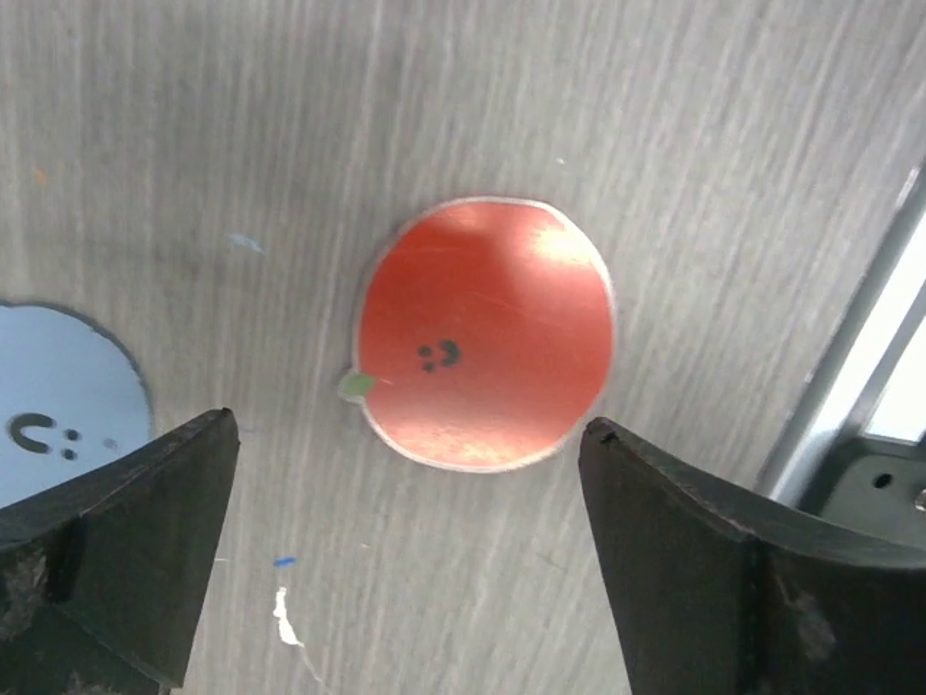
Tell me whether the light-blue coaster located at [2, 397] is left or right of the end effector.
left
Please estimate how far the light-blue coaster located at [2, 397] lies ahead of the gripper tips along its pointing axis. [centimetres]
2.7 centimetres
